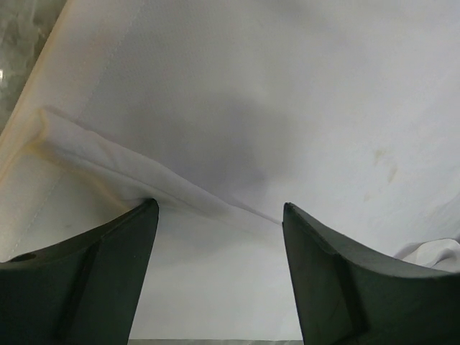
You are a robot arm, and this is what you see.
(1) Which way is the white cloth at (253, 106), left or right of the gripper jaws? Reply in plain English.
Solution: To reach the white cloth at (253, 106), the hand has to go right.
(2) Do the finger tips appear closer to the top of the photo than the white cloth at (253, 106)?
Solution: No.
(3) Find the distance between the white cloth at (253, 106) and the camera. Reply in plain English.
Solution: The white cloth at (253, 106) is at a depth of 14.4 centimeters.
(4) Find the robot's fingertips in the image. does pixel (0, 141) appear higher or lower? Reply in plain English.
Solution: Pixel (0, 141) is higher in the image.
